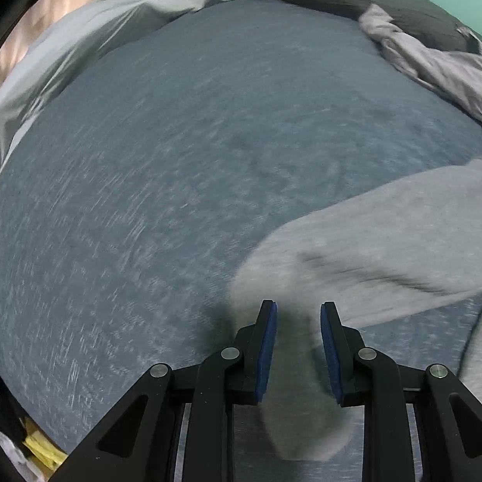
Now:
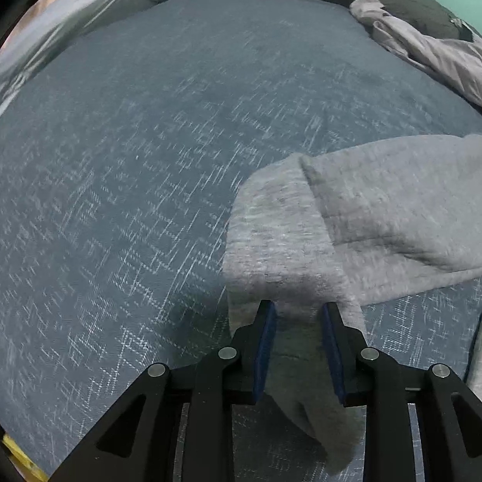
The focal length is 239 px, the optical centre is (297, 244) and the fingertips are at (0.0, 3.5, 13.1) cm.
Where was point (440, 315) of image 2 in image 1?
[434, 330]
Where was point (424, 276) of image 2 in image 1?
[420, 300]
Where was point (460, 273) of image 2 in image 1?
[453, 296]
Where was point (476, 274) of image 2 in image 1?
[468, 295]
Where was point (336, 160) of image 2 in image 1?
[349, 206]
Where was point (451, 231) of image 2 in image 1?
[447, 260]
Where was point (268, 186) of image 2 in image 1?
[290, 235]
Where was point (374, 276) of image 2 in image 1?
[379, 303]
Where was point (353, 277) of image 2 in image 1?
[361, 305]
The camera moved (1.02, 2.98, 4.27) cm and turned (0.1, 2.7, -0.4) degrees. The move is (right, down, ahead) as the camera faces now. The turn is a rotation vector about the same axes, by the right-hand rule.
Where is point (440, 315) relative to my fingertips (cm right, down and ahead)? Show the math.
Same point in image 1: (434, 330)
Lens distortion: too large to triangulate
Depth ≈ 15.8 cm
Right of the camera ≈ 11.2 cm
Down from the camera ≈ 5.6 cm
Offset = (right, down, depth) − fingertips = (11.2, 5.6, 15.8) − (0.0, 3.5, 13.1) = (11.2, 2.1, 2.7) cm
Would closing now pinch that exact spot? no
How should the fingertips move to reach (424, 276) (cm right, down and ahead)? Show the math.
Same point in image 1: (420, 300)
Lens distortion: too large to triangulate
Depth ≈ 14.7 cm
Right of the camera ≈ 8.7 cm
Down from the camera ≈ 2.2 cm
Offset = (right, down, depth) − fingertips = (8.7, 2.2, 14.7) − (0.0, 3.5, 13.1) = (8.7, -1.3, 1.6) cm
Would closing now pinch that exact spot? no
